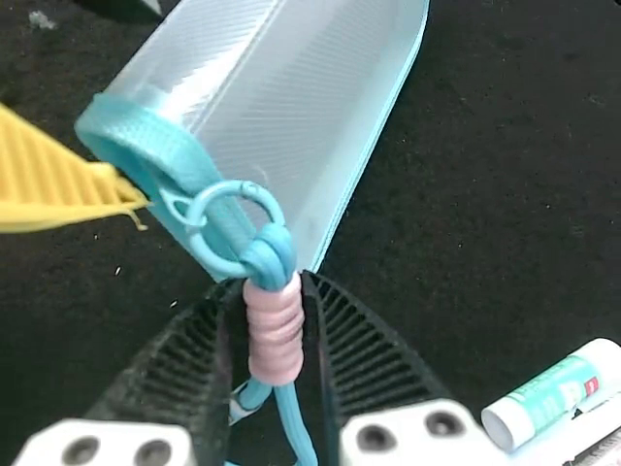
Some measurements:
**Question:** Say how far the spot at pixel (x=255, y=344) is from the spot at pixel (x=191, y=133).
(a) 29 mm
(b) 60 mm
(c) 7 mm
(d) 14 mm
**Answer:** (b)

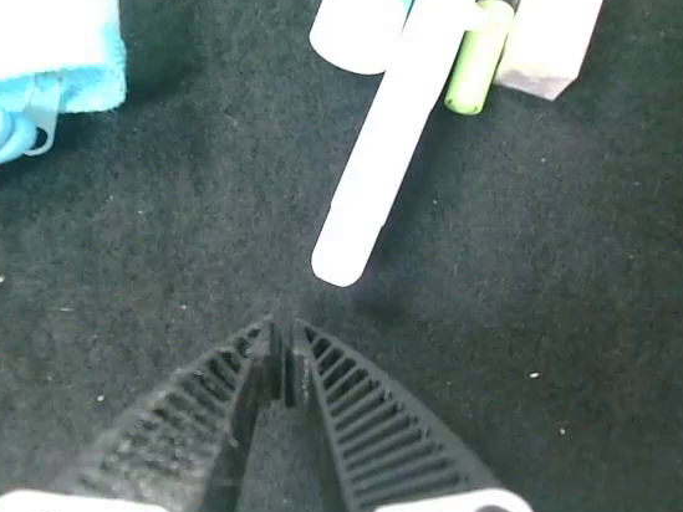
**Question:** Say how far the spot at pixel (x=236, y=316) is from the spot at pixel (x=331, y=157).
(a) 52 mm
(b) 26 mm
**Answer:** (a)

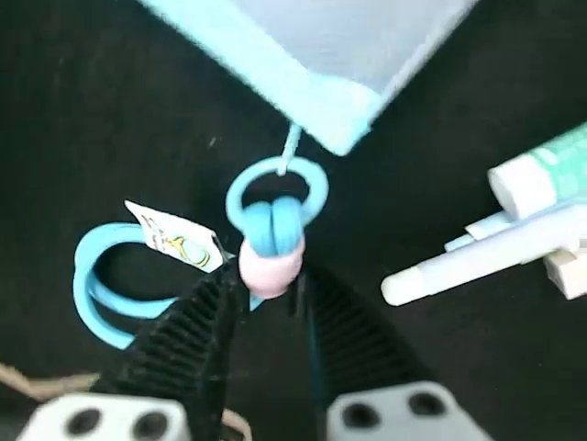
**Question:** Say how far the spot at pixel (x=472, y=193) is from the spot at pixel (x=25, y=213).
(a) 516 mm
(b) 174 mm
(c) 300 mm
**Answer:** (b)

